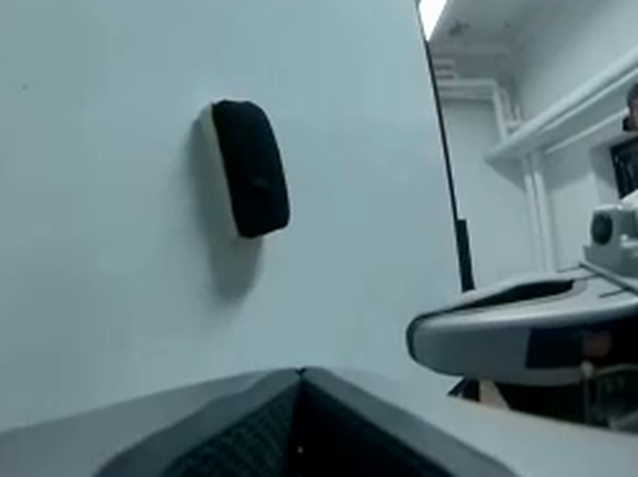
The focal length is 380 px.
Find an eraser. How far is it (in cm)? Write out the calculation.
Pixel: (250, 165)
Opposite edges: (238, 102), (267, 232)
Apparent size = sqrt((267 - 238)^2 + (232 - 102)^2) = 133 px
True size ≈ 10.5 cm
Distance = focal length * true size / apparent size = 380 * 10.5 / 133 = 30.0 cm
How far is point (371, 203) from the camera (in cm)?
46.8
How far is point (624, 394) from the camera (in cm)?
11.9
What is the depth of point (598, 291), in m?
0.136
